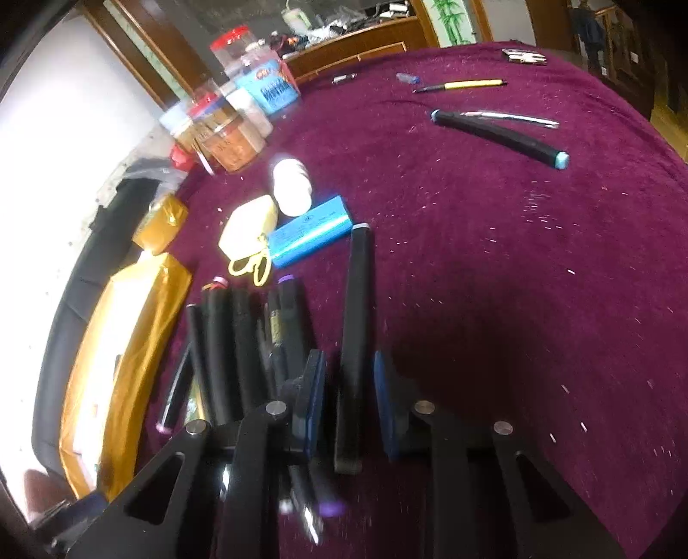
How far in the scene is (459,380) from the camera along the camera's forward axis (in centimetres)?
11.1

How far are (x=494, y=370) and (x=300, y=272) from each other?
0.140m

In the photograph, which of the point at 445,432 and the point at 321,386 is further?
the point at 321,386

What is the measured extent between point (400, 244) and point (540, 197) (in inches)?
4.28

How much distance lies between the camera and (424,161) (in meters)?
0.198

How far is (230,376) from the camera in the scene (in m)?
0.139

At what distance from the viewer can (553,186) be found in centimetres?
13.5

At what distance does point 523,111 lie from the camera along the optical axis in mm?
187

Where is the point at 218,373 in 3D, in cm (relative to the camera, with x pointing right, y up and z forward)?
(-7.6, -5.0, 14.1)

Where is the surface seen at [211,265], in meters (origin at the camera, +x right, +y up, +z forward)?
(-0.139, 0.026, 0.250)

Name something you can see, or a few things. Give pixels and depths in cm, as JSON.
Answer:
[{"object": "black marker", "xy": [357, 327], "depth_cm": 13.7}]

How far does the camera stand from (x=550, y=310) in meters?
0.105

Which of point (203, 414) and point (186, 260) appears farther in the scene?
point (186, 260)

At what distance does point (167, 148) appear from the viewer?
1.274 m

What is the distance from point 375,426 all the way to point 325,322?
6.8 centimetres

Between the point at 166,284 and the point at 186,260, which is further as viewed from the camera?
the point at 186,260

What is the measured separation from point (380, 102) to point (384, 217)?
0.247 meters

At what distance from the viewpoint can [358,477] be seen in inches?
4.13
